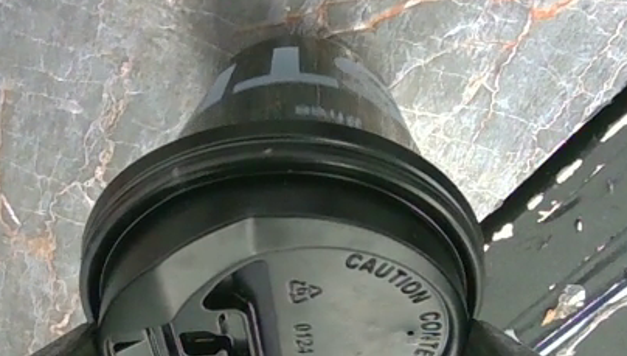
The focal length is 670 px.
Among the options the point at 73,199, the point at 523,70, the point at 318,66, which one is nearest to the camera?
the point at 318,66

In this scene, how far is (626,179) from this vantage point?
25.6 cm

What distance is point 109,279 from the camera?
0.421 ft

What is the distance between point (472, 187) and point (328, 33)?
0.265 ft

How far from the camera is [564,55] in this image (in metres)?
0.232

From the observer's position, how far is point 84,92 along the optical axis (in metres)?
0.235

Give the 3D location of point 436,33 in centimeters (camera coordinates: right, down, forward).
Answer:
(4.0, -4.7, 22.7)

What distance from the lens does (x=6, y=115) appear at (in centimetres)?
23.8

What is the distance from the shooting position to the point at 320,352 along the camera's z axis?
13.9 centimetres

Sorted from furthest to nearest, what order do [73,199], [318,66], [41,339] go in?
[41,339] > [73,199] > [318,66]

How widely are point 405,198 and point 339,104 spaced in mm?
35

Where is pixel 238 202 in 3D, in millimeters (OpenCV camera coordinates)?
(-14, 5, 120)

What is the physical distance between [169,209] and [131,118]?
0.125 metres

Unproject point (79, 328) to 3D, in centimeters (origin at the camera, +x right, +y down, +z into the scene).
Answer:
(-4.6, 3.0, 12.9)

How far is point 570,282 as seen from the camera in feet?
0.917

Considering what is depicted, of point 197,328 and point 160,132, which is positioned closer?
point 197,328

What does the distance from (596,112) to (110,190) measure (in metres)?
0.182

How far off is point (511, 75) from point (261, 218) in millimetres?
146

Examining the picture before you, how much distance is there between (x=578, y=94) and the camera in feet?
0.783

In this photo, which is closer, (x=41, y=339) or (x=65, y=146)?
(x=65, y=146)

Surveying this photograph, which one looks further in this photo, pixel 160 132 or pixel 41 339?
pixel 41 339

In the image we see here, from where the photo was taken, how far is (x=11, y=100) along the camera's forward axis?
0.772 ft

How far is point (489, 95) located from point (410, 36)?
0.118ft
